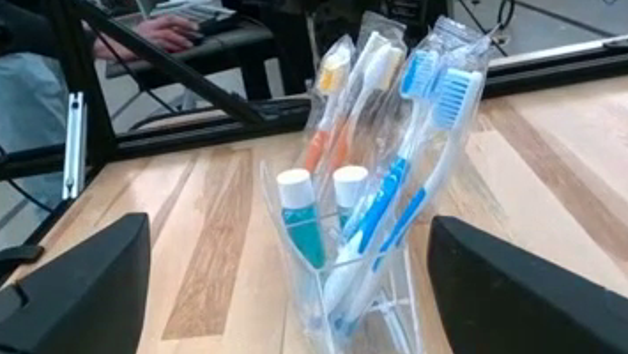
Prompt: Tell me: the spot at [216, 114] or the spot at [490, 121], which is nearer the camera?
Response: spot at [490, 121]

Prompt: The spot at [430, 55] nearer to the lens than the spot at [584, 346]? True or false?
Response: false

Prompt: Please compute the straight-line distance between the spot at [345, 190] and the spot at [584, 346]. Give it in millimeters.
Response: 303

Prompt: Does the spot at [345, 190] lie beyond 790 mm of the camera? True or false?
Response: false

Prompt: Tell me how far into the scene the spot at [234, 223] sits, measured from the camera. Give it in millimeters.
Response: 551

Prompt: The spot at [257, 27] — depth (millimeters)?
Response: 1222

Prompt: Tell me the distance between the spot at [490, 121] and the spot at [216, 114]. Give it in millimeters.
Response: 376

